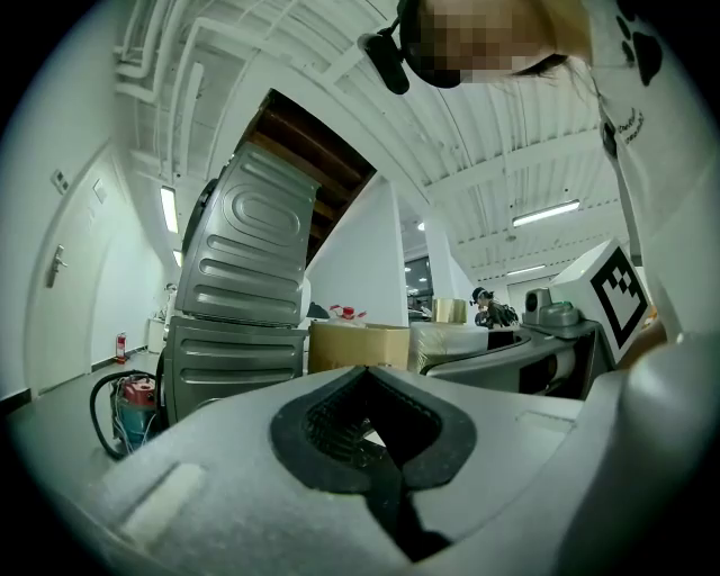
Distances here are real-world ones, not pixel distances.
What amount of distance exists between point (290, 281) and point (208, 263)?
0.316m

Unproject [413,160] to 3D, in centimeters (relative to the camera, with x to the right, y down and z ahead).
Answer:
(54.1, -133.6, 153.6)

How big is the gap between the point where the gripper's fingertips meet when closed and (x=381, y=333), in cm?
59.2

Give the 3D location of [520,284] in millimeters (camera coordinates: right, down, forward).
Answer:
(5232, -29, 4444)

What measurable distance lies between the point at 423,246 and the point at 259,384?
231.99 inches

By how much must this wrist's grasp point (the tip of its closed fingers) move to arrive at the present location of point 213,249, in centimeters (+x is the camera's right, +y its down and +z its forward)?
(-51.4, -17.5, 34.9)

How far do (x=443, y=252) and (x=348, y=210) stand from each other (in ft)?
4.052

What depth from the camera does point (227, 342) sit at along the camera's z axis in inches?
17.87

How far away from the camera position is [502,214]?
2187 mm

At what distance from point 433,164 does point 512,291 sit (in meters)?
5.456

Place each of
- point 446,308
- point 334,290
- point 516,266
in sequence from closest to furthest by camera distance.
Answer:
point 446,308, point 334,290, point 516,266

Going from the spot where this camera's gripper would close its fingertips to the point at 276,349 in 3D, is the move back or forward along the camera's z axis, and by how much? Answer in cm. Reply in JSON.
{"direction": "forward", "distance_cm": 46.6}

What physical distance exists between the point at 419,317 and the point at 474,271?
419.6 centimetres

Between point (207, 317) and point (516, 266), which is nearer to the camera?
point (207, 317)

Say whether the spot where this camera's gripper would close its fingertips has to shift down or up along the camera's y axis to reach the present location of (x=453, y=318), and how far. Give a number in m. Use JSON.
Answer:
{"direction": "up", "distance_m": 0.026}

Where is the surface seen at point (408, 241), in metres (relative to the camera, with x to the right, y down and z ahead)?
(1.503, -1.427, 5.335)

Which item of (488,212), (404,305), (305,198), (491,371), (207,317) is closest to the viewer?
(491,371)

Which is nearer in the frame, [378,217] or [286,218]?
[286,218]

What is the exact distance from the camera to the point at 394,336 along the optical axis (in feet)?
2.325

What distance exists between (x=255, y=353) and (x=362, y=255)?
4.158 ft

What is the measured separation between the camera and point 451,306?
0.127m

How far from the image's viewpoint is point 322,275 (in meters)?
1.986

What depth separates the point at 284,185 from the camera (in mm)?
704

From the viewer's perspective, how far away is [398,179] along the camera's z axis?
1543mm

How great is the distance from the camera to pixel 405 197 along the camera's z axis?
70.18 inches

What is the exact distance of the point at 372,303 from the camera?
55.77 inches

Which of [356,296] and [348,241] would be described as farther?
[348,241]
